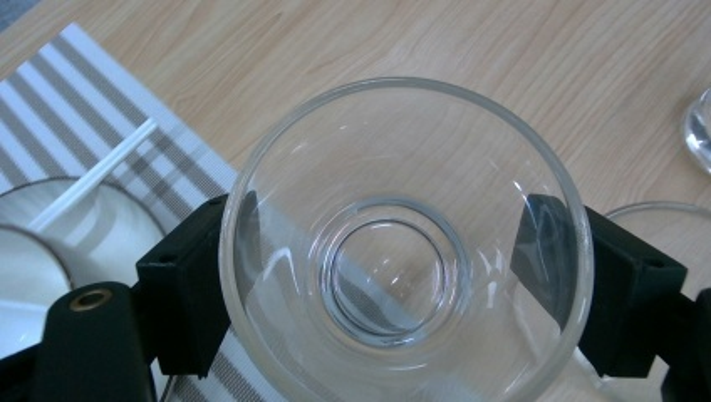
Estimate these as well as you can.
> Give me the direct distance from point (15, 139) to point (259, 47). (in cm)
~20.1 centimeters
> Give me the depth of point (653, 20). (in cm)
~23.7 centimeters
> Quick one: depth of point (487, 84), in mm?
~239 millimeters
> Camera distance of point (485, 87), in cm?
~23.9 centimeters
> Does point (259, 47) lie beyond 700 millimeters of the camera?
no
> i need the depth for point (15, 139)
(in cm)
~27.9 centimeters
